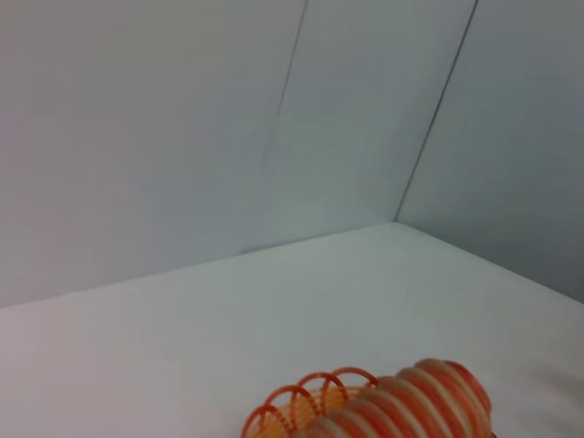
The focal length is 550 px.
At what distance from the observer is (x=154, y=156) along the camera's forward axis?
454mm

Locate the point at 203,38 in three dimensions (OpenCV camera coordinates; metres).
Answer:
(-0.065, -0.145, 0.442)

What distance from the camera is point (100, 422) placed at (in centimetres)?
33.2

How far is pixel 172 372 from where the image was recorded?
1.288 feet

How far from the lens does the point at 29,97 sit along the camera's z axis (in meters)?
0.356

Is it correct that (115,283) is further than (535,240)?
No

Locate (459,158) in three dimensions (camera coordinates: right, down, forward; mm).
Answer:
(265, -97, 855)

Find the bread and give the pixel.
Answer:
(411, 406)

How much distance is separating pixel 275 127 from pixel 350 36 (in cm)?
13.4

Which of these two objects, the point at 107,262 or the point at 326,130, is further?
the point at 326,130

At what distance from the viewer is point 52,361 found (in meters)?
0.372

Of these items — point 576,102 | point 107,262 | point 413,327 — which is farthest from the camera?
point 576,102

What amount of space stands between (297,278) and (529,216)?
417 mm

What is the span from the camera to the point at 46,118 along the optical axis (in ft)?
1.216

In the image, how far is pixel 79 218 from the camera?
0.426 metres

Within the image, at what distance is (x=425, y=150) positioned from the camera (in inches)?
34.53

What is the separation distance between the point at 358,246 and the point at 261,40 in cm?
33.8

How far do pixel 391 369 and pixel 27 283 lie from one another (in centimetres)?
29.7
